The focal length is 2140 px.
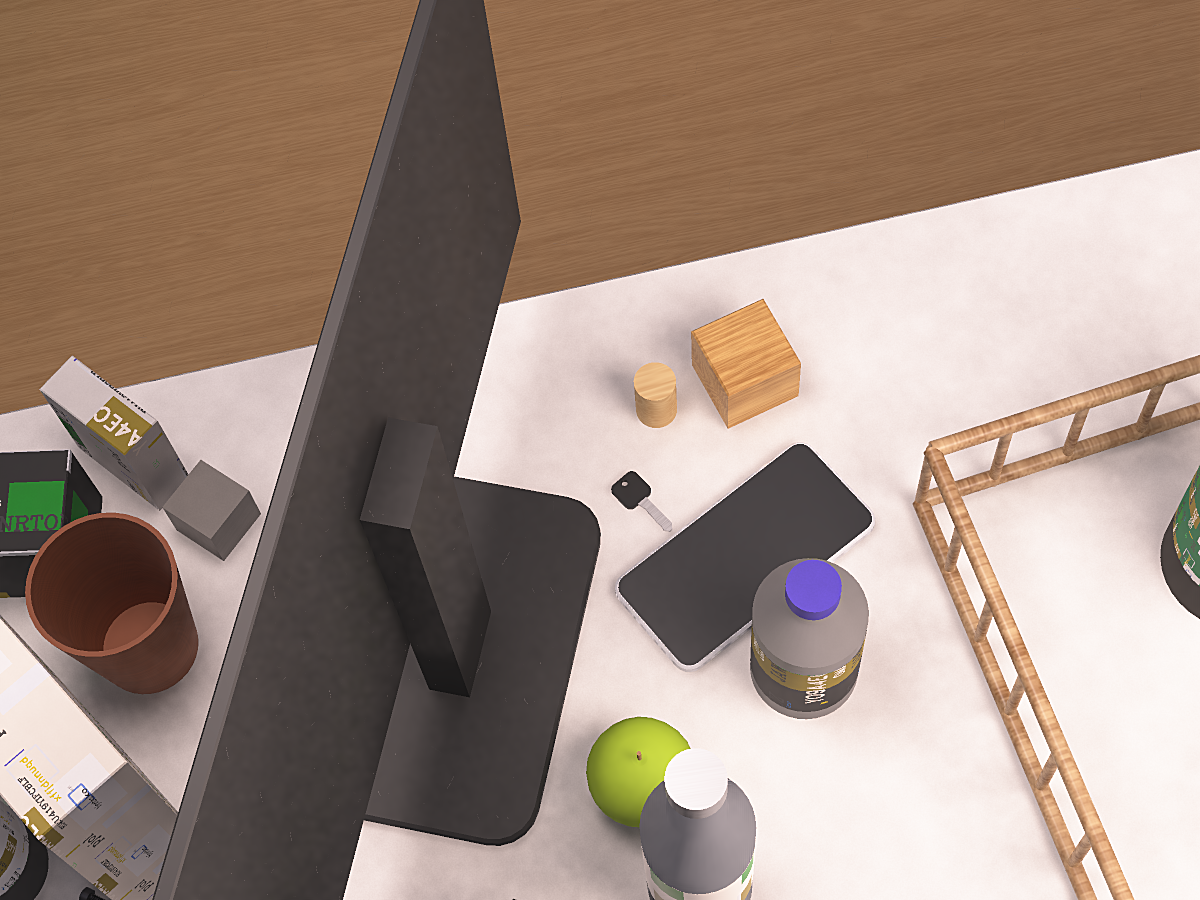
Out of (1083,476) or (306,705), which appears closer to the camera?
(306,705)

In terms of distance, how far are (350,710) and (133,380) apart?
1.375 m

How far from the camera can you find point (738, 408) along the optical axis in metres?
1.320

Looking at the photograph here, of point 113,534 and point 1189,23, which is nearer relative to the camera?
point 113,534

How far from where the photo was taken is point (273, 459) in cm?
135.0

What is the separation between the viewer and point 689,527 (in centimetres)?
130.8

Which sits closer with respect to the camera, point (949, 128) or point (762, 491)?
point (762, 491)

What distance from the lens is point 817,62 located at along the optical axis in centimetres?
250.8

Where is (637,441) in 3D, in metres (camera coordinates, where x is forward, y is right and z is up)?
(1.342, 0.023, 0.005)

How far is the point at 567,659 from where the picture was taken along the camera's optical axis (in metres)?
1.276

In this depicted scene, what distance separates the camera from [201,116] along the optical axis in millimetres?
2521

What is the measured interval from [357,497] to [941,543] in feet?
1.384

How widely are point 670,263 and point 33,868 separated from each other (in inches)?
52.36

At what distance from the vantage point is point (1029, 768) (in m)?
1.234

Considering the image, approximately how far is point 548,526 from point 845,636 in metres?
0.224

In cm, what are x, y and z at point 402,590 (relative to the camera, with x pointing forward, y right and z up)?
(111.1, -10.2, -7.3)

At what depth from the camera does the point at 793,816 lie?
1241 mm
